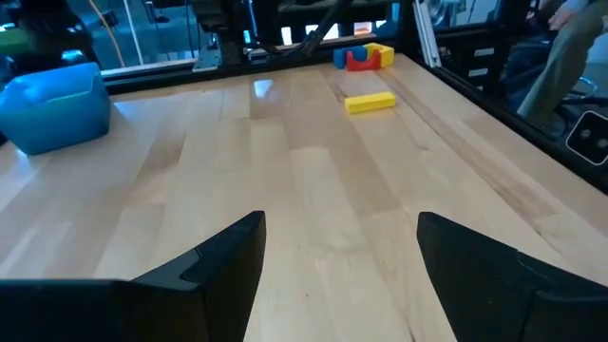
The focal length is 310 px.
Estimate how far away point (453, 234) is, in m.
0.08
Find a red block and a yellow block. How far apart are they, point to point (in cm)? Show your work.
Red block: pixel (355, 66), depth ≈ 58.5 cm
Yellow block: pixel (376, 101), depth ≈ 45.0 cm
Offset across the image ≈ 10.0 cm
Depth offset = 58.5 − 45.0 = 13.5 cm
Distance = √(offset across the image² + depth offset²) = √(10.0² + 13.5²) = 16.8 cm
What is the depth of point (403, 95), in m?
0.49
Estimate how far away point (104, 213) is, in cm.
32.5
